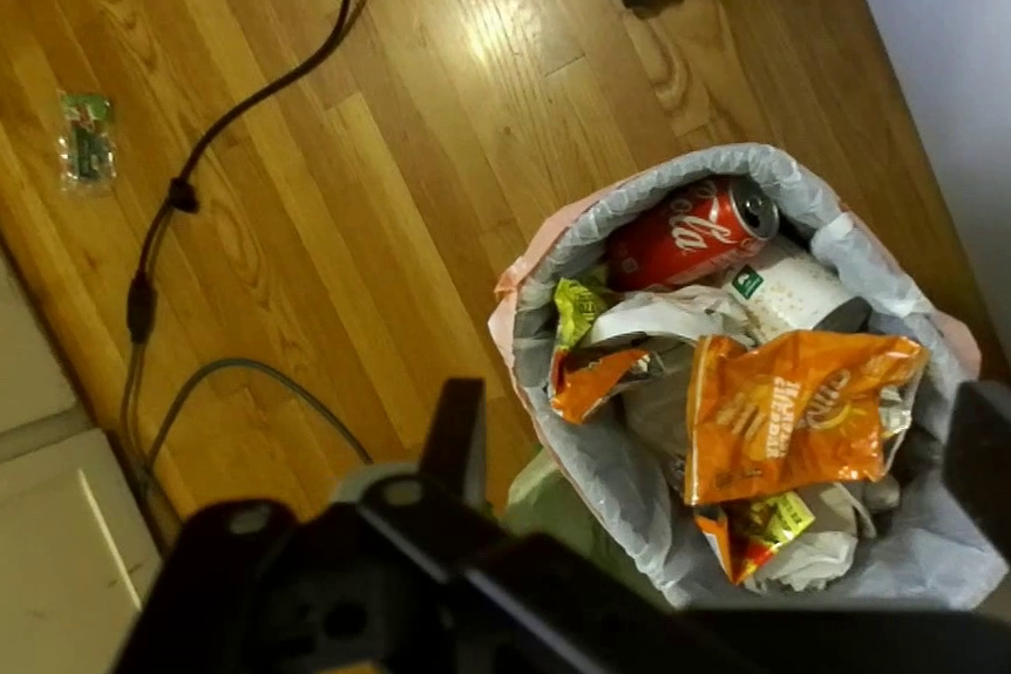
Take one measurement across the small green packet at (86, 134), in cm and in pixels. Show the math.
Real span ≈ 13.6 cm
Edge pixels: (86, 94), (86, 191)
Apparent span = 191 - 94 = 97 px
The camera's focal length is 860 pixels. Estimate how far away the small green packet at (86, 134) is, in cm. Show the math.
Distance = focal length · real span / apparent span = 860 · 13.6 / 97 = 120.6 cm
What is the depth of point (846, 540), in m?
0.612
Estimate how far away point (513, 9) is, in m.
1.067
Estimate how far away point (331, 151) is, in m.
1.150
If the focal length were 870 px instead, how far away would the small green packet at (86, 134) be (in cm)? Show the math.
Distance = focal length · real span / apparent span = 870 · 13.6 / 97 = 122.0 cm
